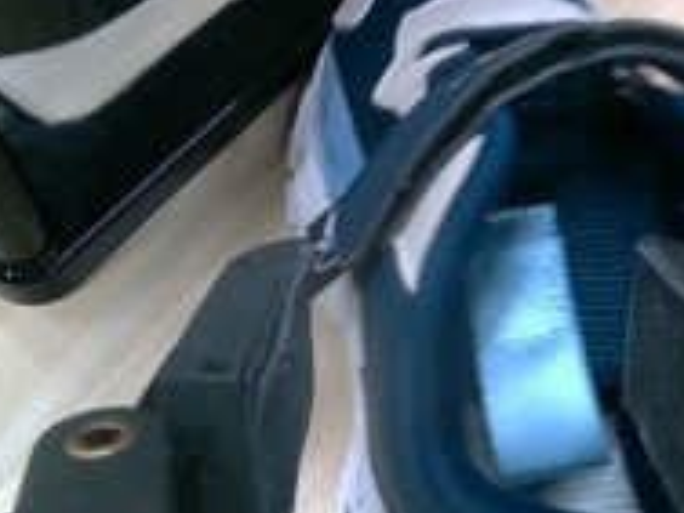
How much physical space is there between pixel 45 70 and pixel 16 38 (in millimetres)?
114

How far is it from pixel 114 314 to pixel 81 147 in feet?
0.15

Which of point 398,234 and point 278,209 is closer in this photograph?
point 398,234

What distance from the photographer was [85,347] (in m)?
0.20

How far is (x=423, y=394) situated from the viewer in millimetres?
113

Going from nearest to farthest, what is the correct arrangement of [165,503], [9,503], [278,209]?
[165,503], [9,503], [278,209]

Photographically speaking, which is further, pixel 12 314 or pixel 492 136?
pixel 12 314

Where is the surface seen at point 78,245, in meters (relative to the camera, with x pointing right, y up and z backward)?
(-0.064, 0.003, -0.199)

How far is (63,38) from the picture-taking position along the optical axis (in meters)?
0.13

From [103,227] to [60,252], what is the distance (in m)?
0.01

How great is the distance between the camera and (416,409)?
11.3 cm

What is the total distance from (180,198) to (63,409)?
0.06 metres

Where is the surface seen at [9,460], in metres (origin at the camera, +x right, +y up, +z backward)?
(-0.076, -0.047, -0.187)

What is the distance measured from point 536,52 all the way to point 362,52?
6.8cm

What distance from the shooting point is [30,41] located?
0.423ft

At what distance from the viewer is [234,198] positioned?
22.1 centimetres

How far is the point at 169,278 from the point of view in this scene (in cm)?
20.9

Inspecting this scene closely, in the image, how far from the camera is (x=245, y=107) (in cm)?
22.5

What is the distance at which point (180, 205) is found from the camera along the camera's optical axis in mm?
219

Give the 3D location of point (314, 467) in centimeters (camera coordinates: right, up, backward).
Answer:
(-0.6, -5.0, -18.9)

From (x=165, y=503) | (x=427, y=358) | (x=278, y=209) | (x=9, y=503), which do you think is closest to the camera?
(x=165, y=503)

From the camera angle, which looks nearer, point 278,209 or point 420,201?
point 420,201

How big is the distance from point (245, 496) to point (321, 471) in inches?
4.73
